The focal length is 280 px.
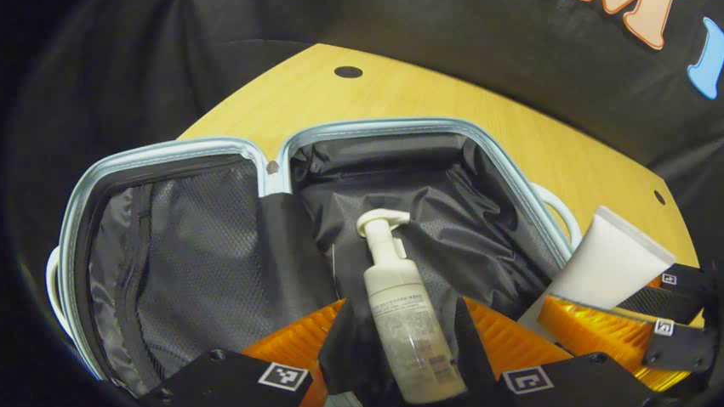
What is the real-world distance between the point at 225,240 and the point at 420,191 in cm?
20.2

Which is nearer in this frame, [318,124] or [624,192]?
[318,124]

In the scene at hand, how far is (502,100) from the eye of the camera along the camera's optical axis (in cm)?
51.1

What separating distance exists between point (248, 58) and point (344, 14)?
0.33 metres

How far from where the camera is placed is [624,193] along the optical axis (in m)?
0.38

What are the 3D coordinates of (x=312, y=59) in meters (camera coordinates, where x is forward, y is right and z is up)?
(0.528, -0.126, 0.363)

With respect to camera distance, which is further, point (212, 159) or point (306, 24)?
point (306, 24)

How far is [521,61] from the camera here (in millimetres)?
426

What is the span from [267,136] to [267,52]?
481mm

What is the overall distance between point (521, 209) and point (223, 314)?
11.41 inches

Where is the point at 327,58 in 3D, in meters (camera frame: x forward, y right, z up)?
(0.538, -0.093, 0.372)

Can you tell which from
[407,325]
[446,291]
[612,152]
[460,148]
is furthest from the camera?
[612,152]

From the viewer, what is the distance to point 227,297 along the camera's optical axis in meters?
0.19

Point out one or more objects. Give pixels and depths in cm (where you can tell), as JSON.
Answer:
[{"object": "white tube", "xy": [616, 256]}, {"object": "suitcase", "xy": [385, 130], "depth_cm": 27.4}, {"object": "white pump bottle", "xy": [402, 308], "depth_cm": 16.3}]

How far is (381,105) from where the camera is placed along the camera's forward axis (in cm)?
42.9

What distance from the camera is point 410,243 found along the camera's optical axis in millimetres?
252

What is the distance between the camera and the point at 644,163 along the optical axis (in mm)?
450

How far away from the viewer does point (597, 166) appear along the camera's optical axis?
41.6 cm
